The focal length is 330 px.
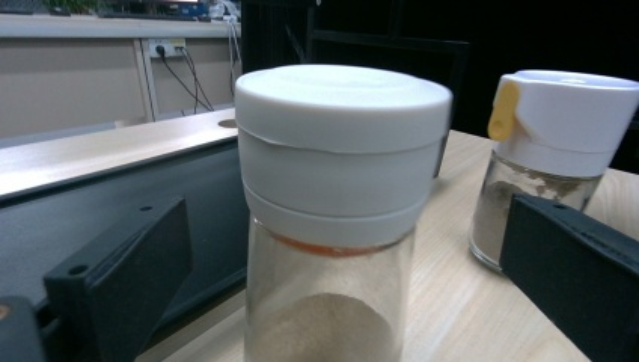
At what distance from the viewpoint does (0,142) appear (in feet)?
3.90

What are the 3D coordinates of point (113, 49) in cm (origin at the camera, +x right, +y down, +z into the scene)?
(-86.2, -55.4, 135.8)

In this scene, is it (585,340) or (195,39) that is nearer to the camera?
(585,340)

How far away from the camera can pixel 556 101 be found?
0.18 meters

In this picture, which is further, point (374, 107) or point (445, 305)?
point (445, 305)

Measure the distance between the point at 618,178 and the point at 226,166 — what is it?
0.47 metres

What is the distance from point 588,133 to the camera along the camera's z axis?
179 mm

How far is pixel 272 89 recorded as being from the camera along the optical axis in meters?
0.08

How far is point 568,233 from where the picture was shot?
73 mm

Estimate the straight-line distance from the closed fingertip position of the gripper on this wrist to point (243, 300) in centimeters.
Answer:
11.9

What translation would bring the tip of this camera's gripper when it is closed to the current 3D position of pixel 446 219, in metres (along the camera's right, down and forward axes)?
(0.104, 0.026, 0.178)

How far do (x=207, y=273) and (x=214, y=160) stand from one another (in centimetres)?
18.2

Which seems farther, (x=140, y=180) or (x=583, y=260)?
(x=140, y=180)

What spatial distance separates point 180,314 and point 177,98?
1686 millimetres

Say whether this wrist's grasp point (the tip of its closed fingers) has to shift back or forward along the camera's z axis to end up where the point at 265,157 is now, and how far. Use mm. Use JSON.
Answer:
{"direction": "back", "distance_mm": 30}

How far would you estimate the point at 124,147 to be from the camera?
42.4 centimetres

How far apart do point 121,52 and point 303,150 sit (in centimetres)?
164.9

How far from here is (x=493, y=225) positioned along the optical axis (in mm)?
224

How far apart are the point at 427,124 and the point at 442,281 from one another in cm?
17.1

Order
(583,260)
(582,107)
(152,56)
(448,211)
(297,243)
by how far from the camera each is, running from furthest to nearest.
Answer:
(152,56) → (448,211) → (582,107) → (297,243) → (583,260)

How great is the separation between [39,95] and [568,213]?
163.1 centimetres

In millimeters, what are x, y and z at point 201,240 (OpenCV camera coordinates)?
(-87, 43, 240)

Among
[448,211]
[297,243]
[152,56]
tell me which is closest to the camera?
[297,243]

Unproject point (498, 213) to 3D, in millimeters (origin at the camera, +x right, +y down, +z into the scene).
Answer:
(121, 22, 221)

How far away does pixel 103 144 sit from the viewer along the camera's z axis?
0.43m

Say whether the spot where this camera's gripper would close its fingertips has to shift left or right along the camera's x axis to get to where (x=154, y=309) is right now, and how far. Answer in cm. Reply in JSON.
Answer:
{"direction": "left", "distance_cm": 4.9}

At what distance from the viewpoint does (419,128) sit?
78mm
